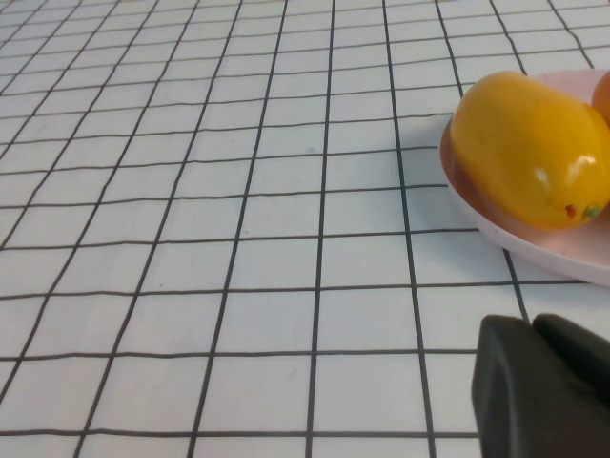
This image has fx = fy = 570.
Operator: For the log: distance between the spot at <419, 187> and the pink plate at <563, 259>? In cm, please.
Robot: 10.6
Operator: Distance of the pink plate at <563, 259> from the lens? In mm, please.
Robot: 259
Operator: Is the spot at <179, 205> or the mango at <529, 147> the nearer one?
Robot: mango at <529, 147>
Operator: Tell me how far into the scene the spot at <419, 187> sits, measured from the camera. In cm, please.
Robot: 34.5
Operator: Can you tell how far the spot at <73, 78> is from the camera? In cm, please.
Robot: 53.1
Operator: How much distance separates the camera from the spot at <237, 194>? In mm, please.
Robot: 366
